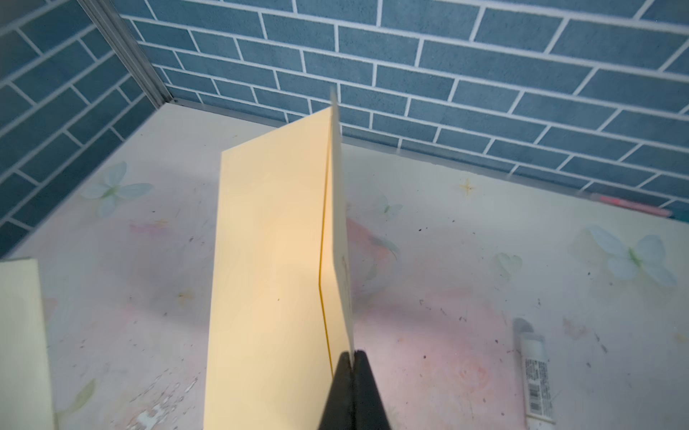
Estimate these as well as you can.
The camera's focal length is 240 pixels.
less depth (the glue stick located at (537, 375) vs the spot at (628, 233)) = The glue stick located at (537, 375).
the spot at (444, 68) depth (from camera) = 355 millimetres.
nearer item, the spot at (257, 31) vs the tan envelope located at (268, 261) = The tan envelope located at (268, 261).
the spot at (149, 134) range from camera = 490 millimetres.
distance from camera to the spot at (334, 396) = 71 millimetres.
